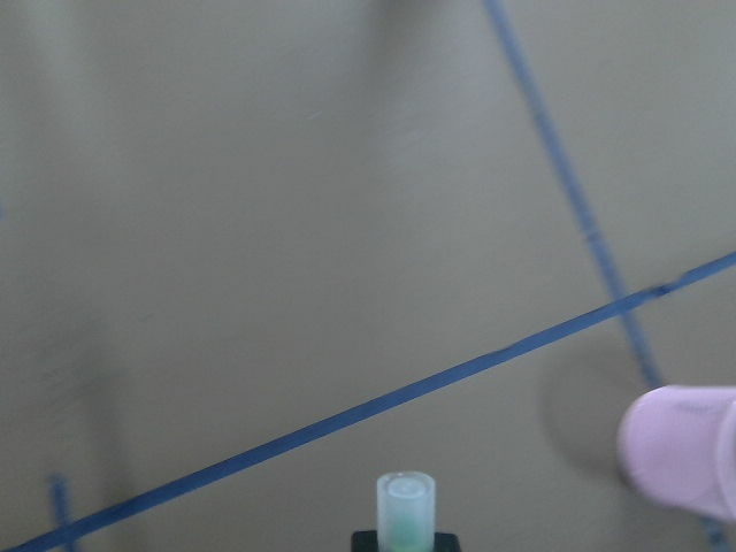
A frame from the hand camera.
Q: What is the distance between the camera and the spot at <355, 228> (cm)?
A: Maybe 38.3 centimeters.
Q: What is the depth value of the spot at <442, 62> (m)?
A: I'd estimate 0.418 meters.
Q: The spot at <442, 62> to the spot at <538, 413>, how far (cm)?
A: Close to 27.4 centimeters.
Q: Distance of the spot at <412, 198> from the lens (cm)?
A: Somewhere near 39.3 centimeters.
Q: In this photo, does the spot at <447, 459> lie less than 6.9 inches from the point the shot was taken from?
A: Nope
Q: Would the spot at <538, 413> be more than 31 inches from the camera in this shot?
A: Nope
